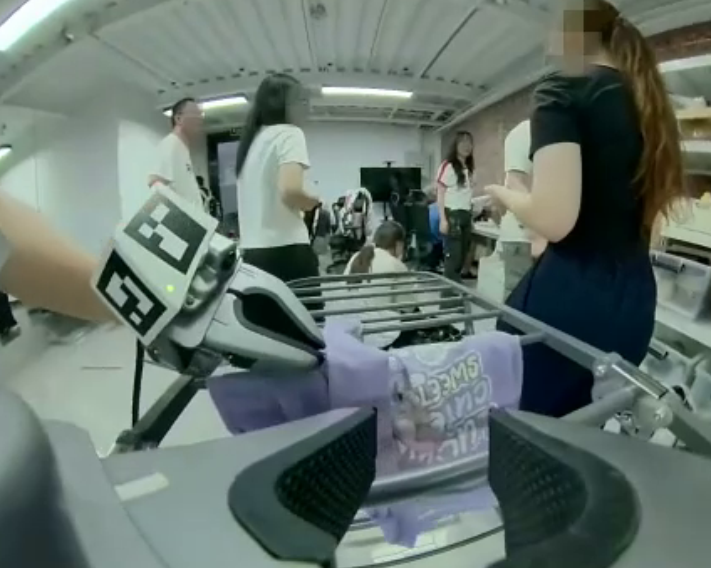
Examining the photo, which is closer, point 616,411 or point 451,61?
point 616,411

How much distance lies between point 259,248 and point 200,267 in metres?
1.000

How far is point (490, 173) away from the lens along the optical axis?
10.054 feet

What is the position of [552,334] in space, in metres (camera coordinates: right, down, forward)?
(0.233, 0.063, 0.241)

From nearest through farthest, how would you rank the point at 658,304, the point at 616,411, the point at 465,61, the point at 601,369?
1. the point at 616,411
2. the point at 601,369
3. the point at 658,304
4. the point at 465,61

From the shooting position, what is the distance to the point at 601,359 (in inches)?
6.63

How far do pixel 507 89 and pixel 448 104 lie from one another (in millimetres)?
1509

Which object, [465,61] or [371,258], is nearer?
[371,258]

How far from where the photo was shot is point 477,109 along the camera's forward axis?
9.961 feet

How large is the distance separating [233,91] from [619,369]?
4.446 meters

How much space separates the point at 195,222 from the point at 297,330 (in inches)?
4.95

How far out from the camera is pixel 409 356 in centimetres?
23.9

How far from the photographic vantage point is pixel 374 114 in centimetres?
423.3

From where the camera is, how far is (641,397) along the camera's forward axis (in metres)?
0.116

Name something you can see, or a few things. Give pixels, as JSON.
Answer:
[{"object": "garment", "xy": [451, 397]}]

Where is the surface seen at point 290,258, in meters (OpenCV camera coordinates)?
(-0.285, -0.109, 1.140)

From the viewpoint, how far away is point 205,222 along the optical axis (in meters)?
0.195

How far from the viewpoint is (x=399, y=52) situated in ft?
7.940
